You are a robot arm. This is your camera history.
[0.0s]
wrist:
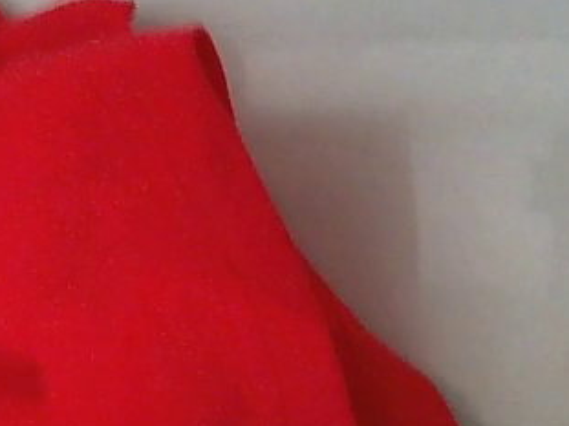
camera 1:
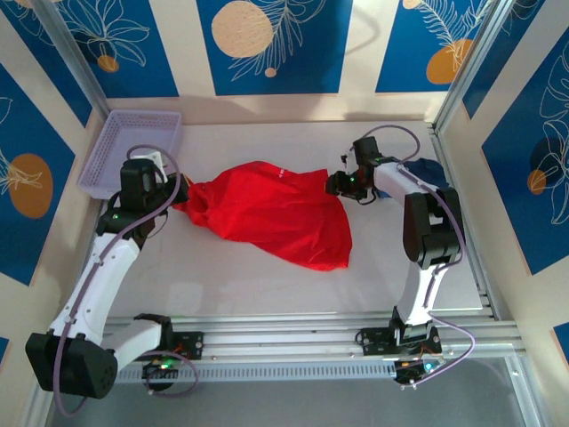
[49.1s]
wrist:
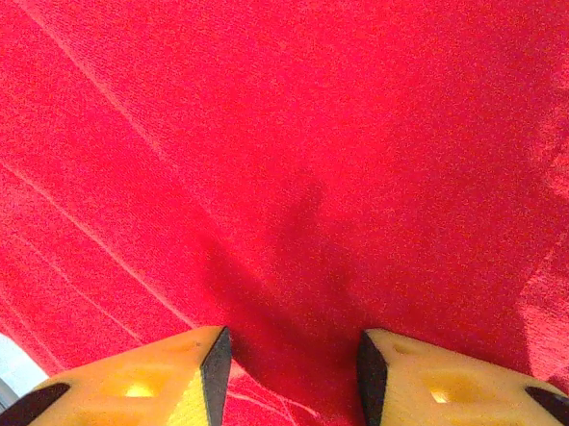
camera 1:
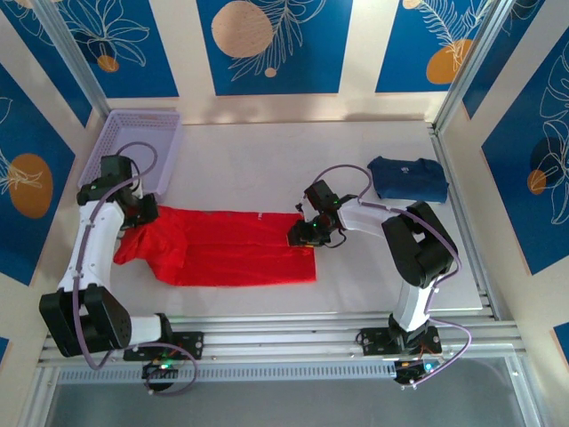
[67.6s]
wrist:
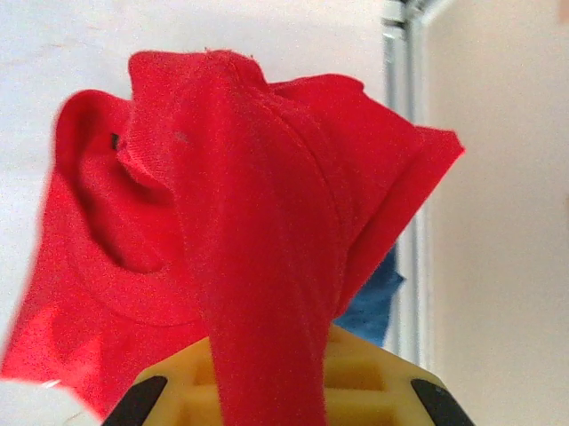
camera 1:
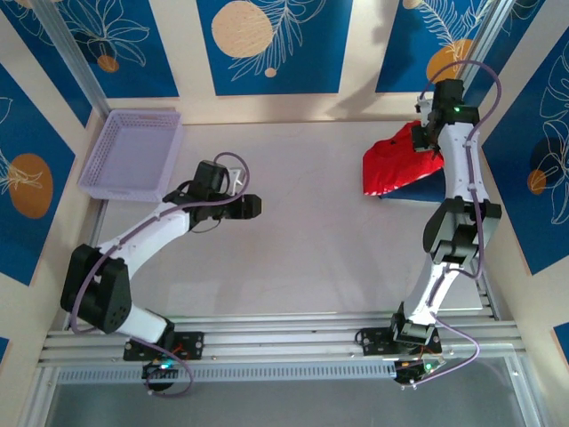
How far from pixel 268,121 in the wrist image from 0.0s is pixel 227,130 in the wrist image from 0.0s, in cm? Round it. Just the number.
2
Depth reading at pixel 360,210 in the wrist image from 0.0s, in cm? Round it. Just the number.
15
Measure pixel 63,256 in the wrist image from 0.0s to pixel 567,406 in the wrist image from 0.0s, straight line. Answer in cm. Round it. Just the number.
10
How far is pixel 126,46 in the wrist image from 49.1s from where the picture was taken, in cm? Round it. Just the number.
10
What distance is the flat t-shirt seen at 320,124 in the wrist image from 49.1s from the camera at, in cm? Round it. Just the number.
8
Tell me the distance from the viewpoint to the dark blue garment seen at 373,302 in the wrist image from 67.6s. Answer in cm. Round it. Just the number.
27
